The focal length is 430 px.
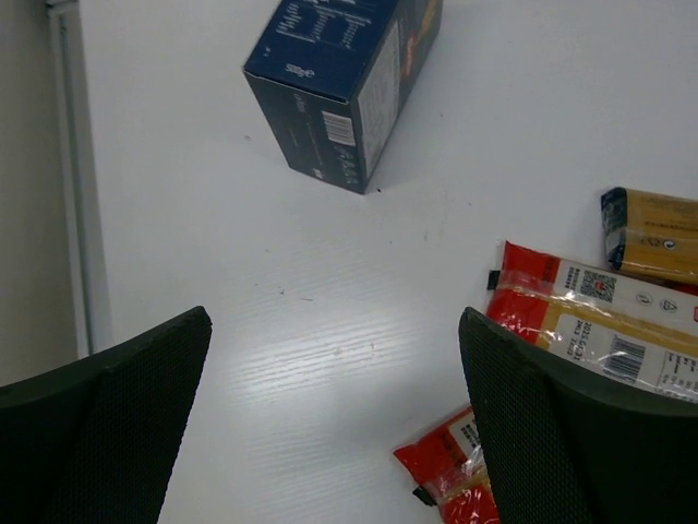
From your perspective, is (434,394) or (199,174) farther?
(199,174)

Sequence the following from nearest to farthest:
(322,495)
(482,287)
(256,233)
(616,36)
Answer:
(322,495)
(482,287)
(256,233)
(616,36)

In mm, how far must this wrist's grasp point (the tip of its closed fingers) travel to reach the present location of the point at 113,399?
74

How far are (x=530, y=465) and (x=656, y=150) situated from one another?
404mm

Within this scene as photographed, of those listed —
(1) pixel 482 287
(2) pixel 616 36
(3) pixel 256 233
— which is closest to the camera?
(1) pixel 482 287

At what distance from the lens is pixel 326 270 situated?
371mm

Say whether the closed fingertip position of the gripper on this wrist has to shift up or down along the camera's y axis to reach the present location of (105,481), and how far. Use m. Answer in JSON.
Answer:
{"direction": "down", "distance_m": 0.029}

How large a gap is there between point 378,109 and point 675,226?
24.3 cm

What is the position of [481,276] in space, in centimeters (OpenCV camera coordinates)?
(11.1, 0.9, 36.0)

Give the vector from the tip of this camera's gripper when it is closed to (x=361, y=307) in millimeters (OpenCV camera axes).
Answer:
(17, 18, 212)

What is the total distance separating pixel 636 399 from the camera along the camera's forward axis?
0.070 metres

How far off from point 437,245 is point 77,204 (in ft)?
1.124

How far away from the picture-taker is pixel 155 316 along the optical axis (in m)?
0.373

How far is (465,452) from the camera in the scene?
0.307 m

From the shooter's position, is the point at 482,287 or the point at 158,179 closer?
the point at 482,287

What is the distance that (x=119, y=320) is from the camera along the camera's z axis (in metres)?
0.374

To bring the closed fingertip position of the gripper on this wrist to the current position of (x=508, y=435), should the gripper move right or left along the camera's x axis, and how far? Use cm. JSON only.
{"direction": "right", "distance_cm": 4.2}

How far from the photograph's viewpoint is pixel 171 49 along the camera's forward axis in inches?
17.42

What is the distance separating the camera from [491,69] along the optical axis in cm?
40.9

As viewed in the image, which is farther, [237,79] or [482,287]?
[237,79]

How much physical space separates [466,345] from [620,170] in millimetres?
335

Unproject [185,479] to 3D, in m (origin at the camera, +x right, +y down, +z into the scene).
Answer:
(-0.130, 0.170, 0.338)

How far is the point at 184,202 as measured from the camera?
397 millimetres

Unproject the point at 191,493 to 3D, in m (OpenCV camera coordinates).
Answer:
(-0.125, 0.180, 0.335)

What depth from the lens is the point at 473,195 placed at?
0.378m

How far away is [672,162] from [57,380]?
0.463 m

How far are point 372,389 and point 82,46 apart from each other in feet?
1.574
